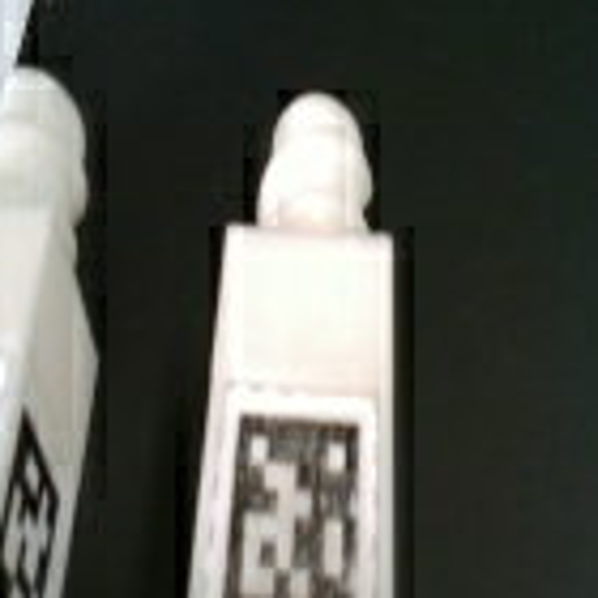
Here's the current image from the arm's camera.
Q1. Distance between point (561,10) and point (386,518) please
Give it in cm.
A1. Approx. 11.7cm

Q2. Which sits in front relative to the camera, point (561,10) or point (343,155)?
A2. Point (343,155)

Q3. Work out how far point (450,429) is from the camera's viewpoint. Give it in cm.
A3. Approx. 13.9cm

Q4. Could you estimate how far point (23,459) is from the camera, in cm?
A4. Approx. 11.2cm

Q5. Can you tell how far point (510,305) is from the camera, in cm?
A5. Approx. 14.9cm

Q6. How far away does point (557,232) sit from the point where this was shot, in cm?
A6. Approx. 15.5cm

